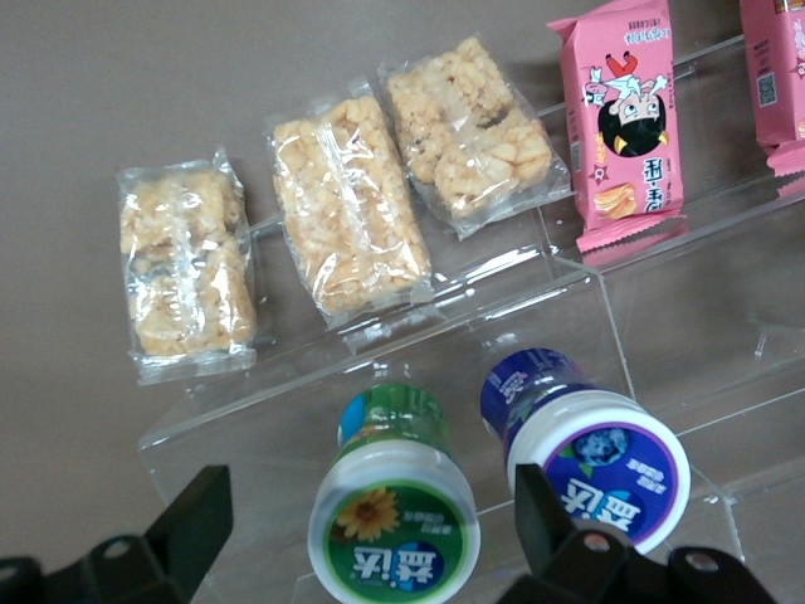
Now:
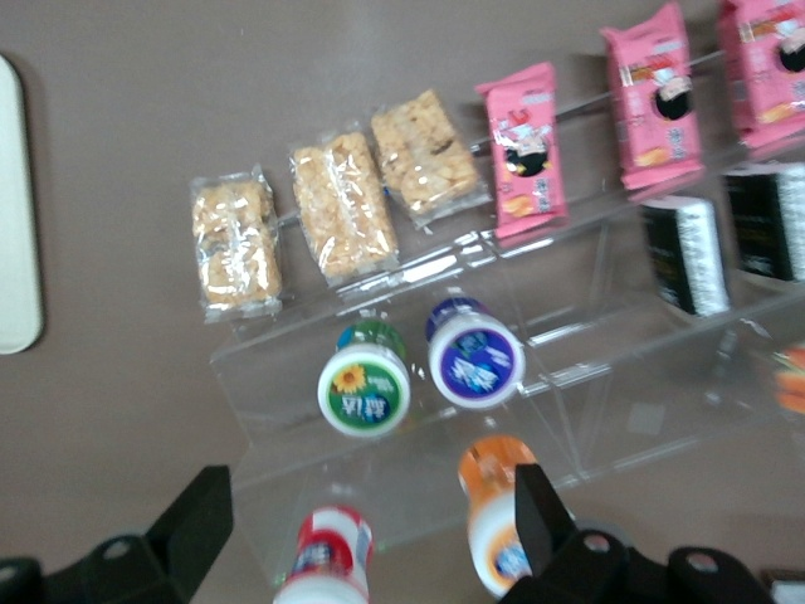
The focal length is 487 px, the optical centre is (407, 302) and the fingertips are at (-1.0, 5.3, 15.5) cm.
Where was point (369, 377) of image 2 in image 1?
[405, 511]
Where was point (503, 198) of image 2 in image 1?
[595, 189]
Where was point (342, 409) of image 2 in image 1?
[354, 569]
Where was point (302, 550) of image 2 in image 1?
out of view
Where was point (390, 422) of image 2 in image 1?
[443, 590]
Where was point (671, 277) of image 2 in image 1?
out of view
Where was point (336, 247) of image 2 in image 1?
[338, 268]
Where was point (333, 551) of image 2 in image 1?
out of view
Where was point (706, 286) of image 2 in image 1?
out of view
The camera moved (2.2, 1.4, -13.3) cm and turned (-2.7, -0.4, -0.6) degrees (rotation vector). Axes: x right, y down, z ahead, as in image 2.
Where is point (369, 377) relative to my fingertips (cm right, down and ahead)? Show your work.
Same point in image 1: (405, 511)
Lens distortion: small
Corrected for the turn = (405, 511) rotated by (2.7, 0.4, 0.6) degrees = (406, 484)
Shift in y = 484 - 377 = 107 px
Pixels from centre = 484 - 302 = 182 px
Depth = (focal length * move down - pixels from centre * move ahead) / shift = (487 * 1.4 - 182 * (-13.3)) / 107 = (681.8 - (-2420.6)) / 107 = 3102.4 / 107 = 29.0 cm
Right of the camera = (x - centre x) * depth / focal length = (369 - 407) * 29.0 / 487 = -2.3 cm
Down from the camera = (y - centre y) * depth / focal length = (377 - 302) * 29.0 / 487 = 4.5 cm
Offset = (right, down, depth) - fingertips = (-2.3, 4.5, 29.0) - (-1.0, 5.3, 15.5) = (-1.3, -0.8, 13.5) cm
Is that point where the fingertips would close? no
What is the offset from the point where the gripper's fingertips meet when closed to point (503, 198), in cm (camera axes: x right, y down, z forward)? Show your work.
Same point in image 1: (595, 189)
Lens distortion: small
Corrected for the turn = (595, 189) rotated by (2.7, 0.4, 0.6) degrees = (603, 166)
Shift in x = 603 - 503 = 100 px
Pixels from centre = 603 - 407 = 196 px
Depth = (focal length * move right - pixels from centre * move ahead) / shift = (487 * 2.2 - 196 * (-13.3)) / 100 = (1071.4 - (-2606.8)) / 100 = 3678.2 / 100 = 36.8 cm
Right of the camera = (x - centre x) * depth / focal length = (503 - 407) * 36.8 / 487 = 7.3 cm
Down from the camera = (y - centre y) * depth / focal length = (198 - 302) * 36.8 / 487 = -7.9 cm
Offset = (right, down, depth) - fingertips = (7.3, -7.9, 36.8) - (-1.0, 5.3, 15.5) = (8.3, -13.2, 21.3) cm
Is that point where the fingertips would close? no
